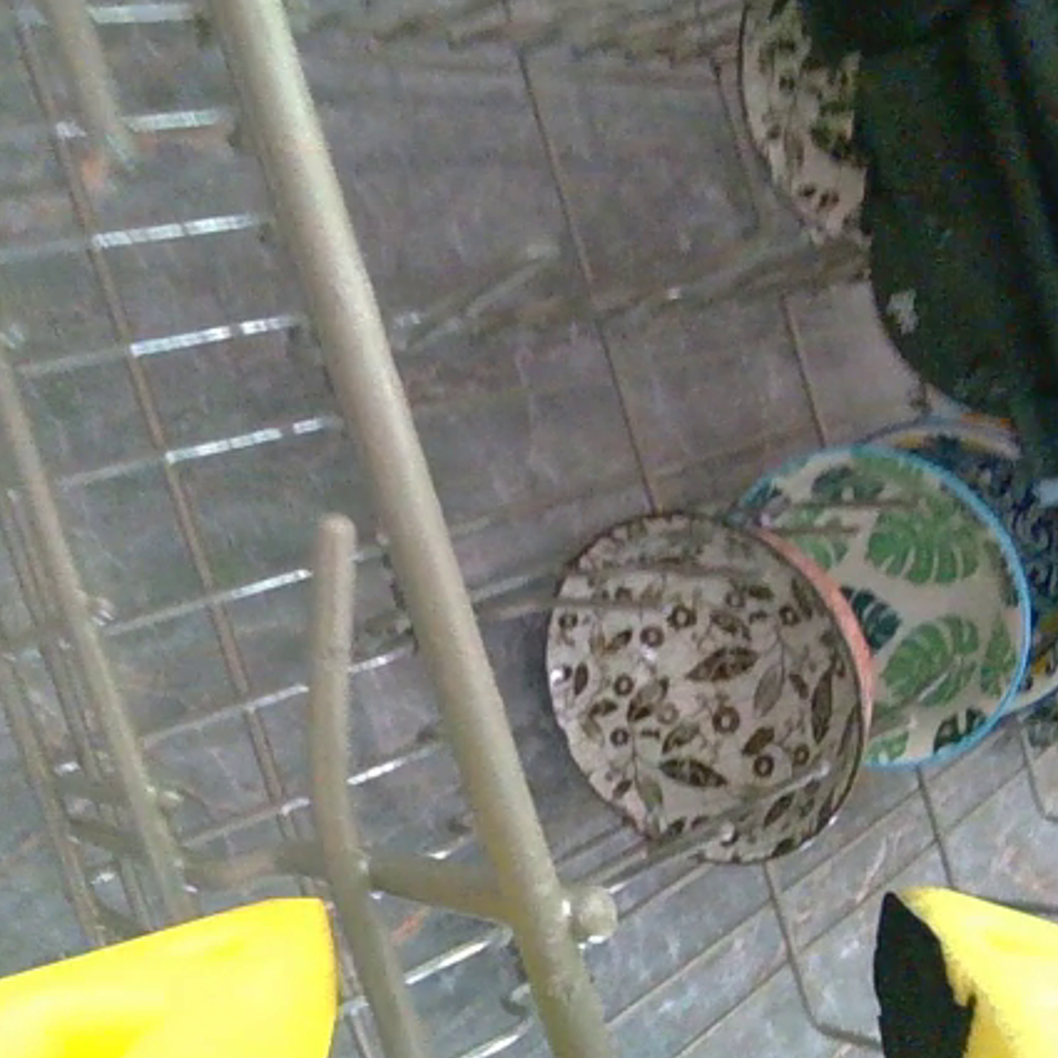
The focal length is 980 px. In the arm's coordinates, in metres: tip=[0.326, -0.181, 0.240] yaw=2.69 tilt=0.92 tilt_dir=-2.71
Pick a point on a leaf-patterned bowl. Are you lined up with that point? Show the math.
Leaf-patterned bowl: at (705, 683)
Where the gripper would land if lowered straight down: (79, 845)
Gap right in the picture ≈ 0.198 m
Gap up in the picture ≈ 0.053 m
Picture right, in the arm's axes = (cos(yaw), sin(yaw)) = (cos(2.69), sin(2.69)) = (-0.900, 0.436)
Picture up, in the arm's axes = (-sin(yaw), cos(yaw)) = (-0.436, -0.900)
Move = gap right · picture right + gap up · picture up = 0.198 · (-0.900, 0.436) + 0.053 · (-0.436, -0.900) = (-0.201, 0.039) m
New position = tip + move = (0.326, -0.181) + (-0.201, 0.039) = (0.125, -0.142) m
Length of the move = √((-0.201)² + 0.039²) = 0.205 m
Lined up (within 0.02 m)? 0.205 ≥ 0.02, so no
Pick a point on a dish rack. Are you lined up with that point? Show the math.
Dish rack: at (90, 215)
Where the gripper would land if lowered straight down: (79, 845)
Gap right in the picture ≈ -0.015 m
Gap up in the picture ≈ 0.185 m
Picture right, in the arm's axes = (cos(yaw), sin(yaw)) = (cos(2.69), sin(2.69)) = (-0.900, 0.436)
Picture up, in the arm's axes = (-sin(yaw), cos(yaw)) = (-0.436, -0.900)
Move = gap right · picture right + gap up · picture up = -0.015 · (-0.900, 0.436) + 0.185 · (-0.436, -0.900) = (-0.067, -0.173) m
New position = tip + move = (0.326, -0.181) + (-0.067, -0.173) = (0.259, -0.354) m
Length of the move = √((-0.067)² + (-0.173)²) = 0.186 m
Lined up (within 0.02 m)? 0.186 ≥ 0.02, so no
